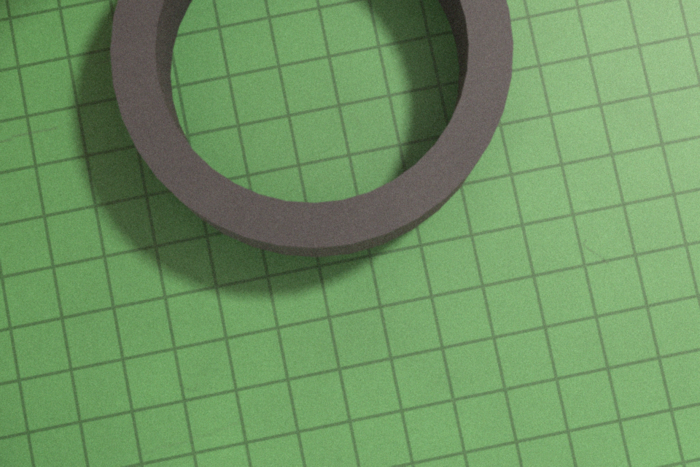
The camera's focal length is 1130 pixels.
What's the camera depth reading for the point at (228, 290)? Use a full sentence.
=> The point at (228, 290) has a depth from the camera of 11.5 inches.
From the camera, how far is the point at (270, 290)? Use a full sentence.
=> The point at (270, 290) appears at a camera distance of 11.5 inches.
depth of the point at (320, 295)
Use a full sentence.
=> The distance from the camera to the point at (320, 295) is 11.5 inches.
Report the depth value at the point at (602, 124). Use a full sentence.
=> From where the picture was taken, the point at (602, 124) is about 11.7 inches away.
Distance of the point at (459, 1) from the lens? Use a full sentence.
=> Seen from the camera, the point at (459, 1) lies at a depth of 10.9 inches.
